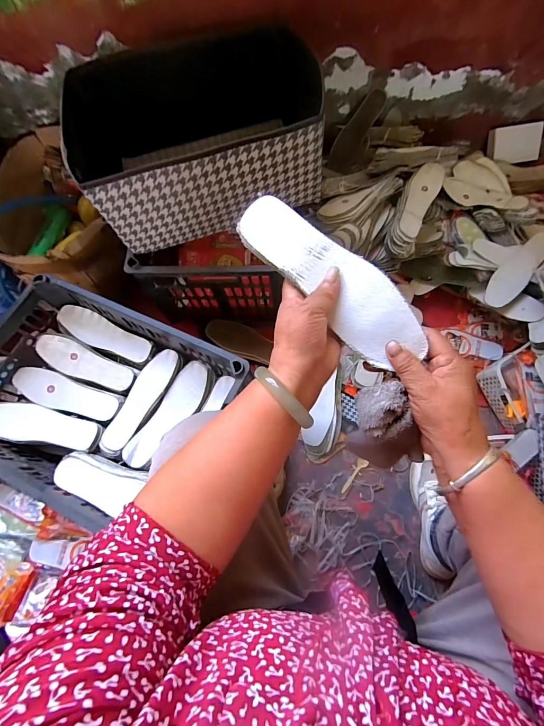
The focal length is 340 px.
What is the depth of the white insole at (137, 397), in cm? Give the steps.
Endpoints: (172, 350), (108, 455)
Actual size ≈ 24.8 cm
Apparent size = sqrt((172 - 108)^2 + (455 - 350)^2) = 123 px
Distance = focal length * actual size / apparent size = 340 * 24.8 / 123 = 68.6 cm
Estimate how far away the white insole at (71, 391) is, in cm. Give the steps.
Endpoints: (13, 376), (115, 414)
Actual size ≈ 22.1 cm
Apparent size = sqrt((115 - 13)^2 + (414 - 376)^2) = 109 px
Distance = focal length * actual size / apparent size = 340 * 22.1 / 109 = 68.9 cm
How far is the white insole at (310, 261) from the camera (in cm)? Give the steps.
Endpoints: (255, 199), (420, 359)
Actual size ≈ 23.1 cm
Apparent size = sqrt((420 - 255)^2 + (359 - 199)^2) = 230 px
Distance = focal length * actual size / apparent size = 340 * 23.1 / 230 = 34.1 cm
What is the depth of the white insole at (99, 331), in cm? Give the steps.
Endpoints: (58, 311), (149, 359)
Actual size ≈ 22.2 cm
Apparent size = sqrt((149 - 58)^2 + (359 - 311)^2) = 103 px
Distance = focal length * actual size / apparent size = 340 * 22.2 / 103 = 73.3 cm
